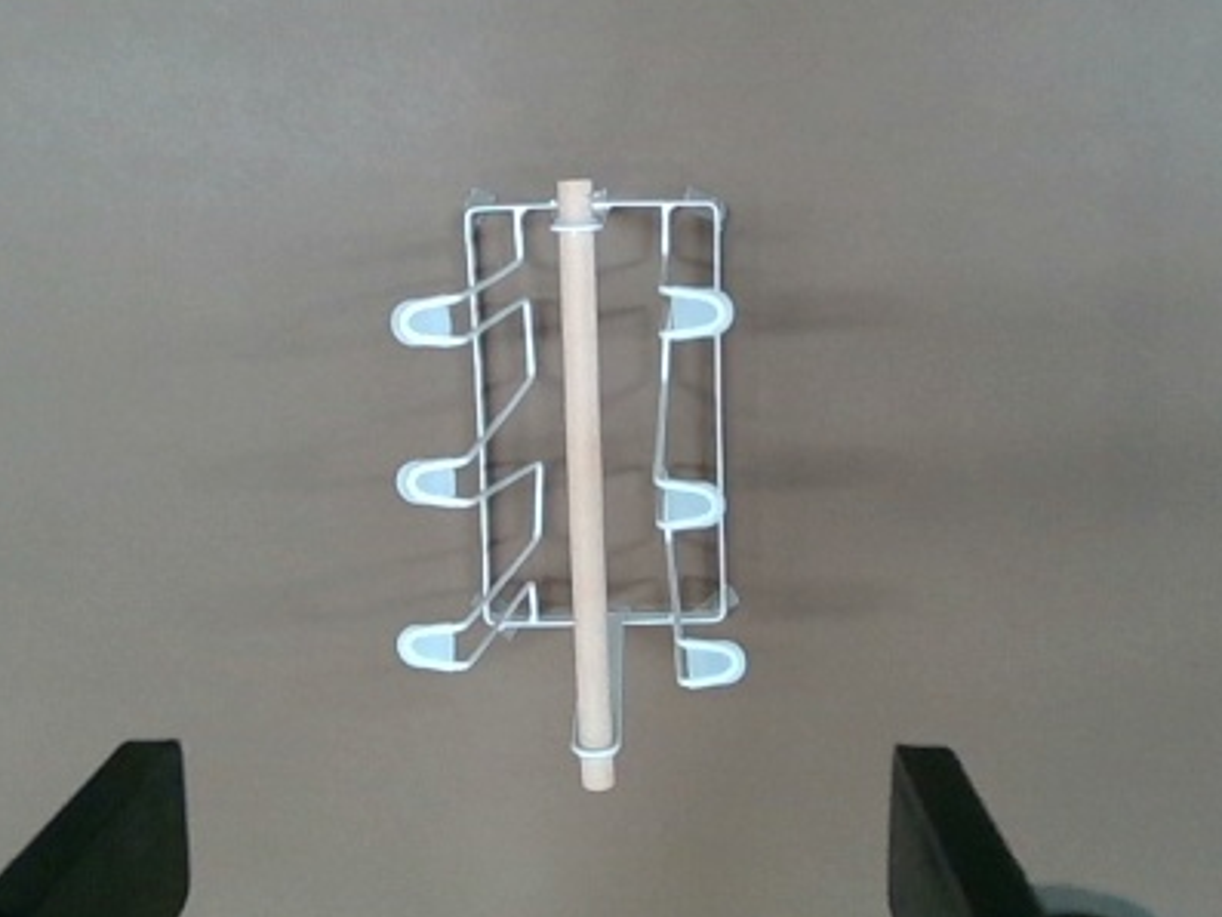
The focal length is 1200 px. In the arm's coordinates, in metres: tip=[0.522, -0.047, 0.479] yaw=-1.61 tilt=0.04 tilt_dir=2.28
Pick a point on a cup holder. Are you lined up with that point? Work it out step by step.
Cup holder: pixel (577, 493)
Going straight down, the gripper lands at: (624, 375)
Offset right in the image ~ -0.015 m
Offset up in the image ~ -0.025 m
Image right, in the arm's axes = (cos(yaw), sin(yaw)) = (cos(-1.61), sin(-1.61)) = (-0.039, -0.999)
Image up, in the arm's axes = (-sin(yaw), cos(yaw)) = (0.999, -0.039)
Move = offset right * image right + offset up * image up = -0.015 * (-0.039, -0.999) + (-0.025) * (0.999, -0.039) = (-0.024, 0.016) m
Goal = tip + move = (0.522, -0.047) + (-0.024, 0.016) = (0.498, -0.031) m
Distance to move = sqrt((-0.024)**2 + 0.016**2) = 0.029 m
Lined up (within 0.02 m)? 0.029 >= 0.02, so no
